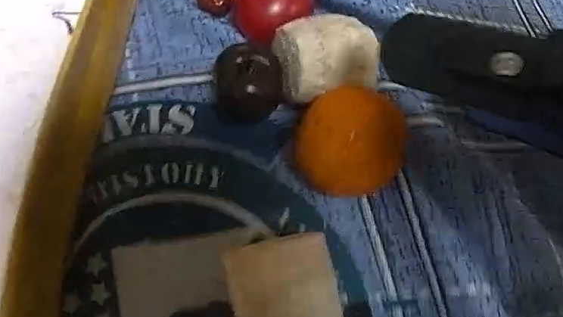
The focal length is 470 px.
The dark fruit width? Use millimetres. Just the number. 22
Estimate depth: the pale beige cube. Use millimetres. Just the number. 106
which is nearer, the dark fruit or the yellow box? yellow box
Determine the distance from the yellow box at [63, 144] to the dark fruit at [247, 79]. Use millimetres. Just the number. 60
